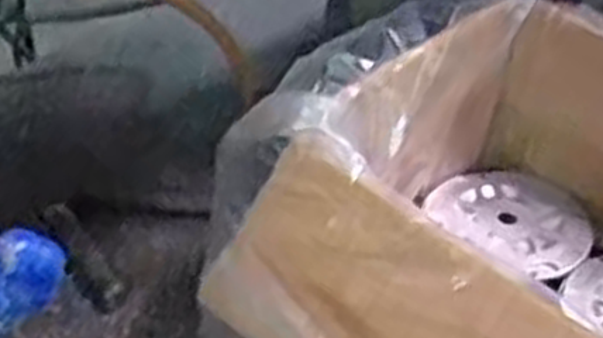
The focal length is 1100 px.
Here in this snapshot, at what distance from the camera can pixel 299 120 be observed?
724 millimetres

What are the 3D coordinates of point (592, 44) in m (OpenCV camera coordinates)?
(0.223, -0.096, 0.830)

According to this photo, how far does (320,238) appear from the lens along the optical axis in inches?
27.35

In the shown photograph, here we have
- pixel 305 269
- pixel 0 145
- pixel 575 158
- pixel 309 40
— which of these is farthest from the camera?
pixel 309 40

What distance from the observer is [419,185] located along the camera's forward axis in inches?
35.07

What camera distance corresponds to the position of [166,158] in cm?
122.0

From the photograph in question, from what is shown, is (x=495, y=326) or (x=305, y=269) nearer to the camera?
(x=495, y=326)

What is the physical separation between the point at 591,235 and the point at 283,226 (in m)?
0.30

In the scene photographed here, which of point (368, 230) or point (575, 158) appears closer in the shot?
point (368, 230)

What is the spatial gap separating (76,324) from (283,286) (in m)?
0.30

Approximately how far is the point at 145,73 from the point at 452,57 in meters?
0.44

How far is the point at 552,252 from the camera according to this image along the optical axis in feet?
2.77

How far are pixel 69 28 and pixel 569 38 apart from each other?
537 millimetres

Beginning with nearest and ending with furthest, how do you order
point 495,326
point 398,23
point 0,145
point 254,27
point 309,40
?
point 495,326 → point 398,23 → point 0,145 → point 309,40 → point 254,27

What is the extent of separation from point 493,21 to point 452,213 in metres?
0.15

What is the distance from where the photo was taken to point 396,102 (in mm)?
794

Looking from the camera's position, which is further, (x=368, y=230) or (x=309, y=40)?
(x=309, y=40)

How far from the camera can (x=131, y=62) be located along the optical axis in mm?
1173

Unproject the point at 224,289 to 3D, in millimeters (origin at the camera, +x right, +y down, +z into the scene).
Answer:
(-49, 78, 718)

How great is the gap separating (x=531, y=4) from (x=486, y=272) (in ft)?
0.98

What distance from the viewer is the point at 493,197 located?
90.0 cm

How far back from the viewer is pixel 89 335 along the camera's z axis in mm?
936

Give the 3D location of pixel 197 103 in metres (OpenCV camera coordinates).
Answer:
(-0.111, -0.070, 1.206)
